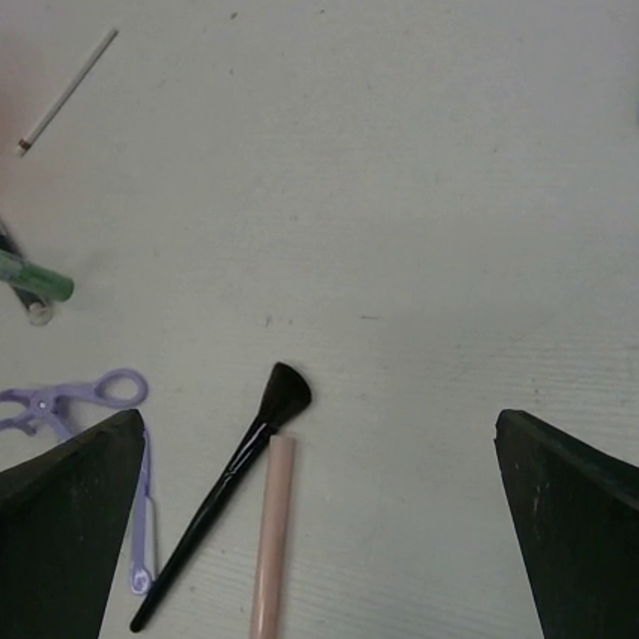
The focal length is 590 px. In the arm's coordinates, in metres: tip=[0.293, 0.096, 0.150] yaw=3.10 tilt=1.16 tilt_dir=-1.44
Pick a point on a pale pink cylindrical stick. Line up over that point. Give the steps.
Pale pink cylindrical stick: at (263, 630)
Going straight down, the gripper lands at: (444, 465)
Gap right in the picture ≈ -0.097 m
Gap up in the picture ≈ -0.080 m
Picture right, in the arm's axes = (cos(yaw), sin(yaw)) = (cos(3.10), sin(3.10)) = (-0.999, 0.042)
Picture up, in the arm's axes = (-sin(yaw), cos(yaw)) = (-0.042, -0.999)
Move = gap right × picture right + gap up × picture up = -0.097 × (-0.999, 0.042) + (-0.080) × (-0.042, -0.999) = (0.100, 0.076) m
Target = tip + move = (0.293, 0.096) + (0.100, 0.076) = (0.393, 0.172) m
Distance to move = √(0.100² + 0.076²) = 0.126 m
Lined up before the move (within 0.02 m)? 0.126 ≥ 0.02, so no
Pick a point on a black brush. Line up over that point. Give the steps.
Black brush: at (287, 396)
Going straight down, the gripper lands at: (444, 465)
Gap right in the picture ≈ -0.082 m
Gap up in the picture ≈ 0.040 m
Picture right, in the arm's axes = (cos(yaw), sin(yaw)) = (cos(3.10), sin(3.10)) = (-0.999, 0.042)
Picture up, in the arm's axes = (-sin(yaw), cos(yaw)) = (-0.042, -0.999)
Move = gap right × picture right + gap up × picture up = -0.082 × (-0.999, 0.042) + 0.040 × (-0.042, -0.999) = (0.080, -0.043) m
Target = tip + move = (0.293, 0.096) + (0.080, -0.043) = (0.373, 0.053) m
Distance to move = √(0.080² + (-0.043)²) = 0.091 m
Lined up before the move (within 0.02 m)? 0.091 ≥ 0.02, so no
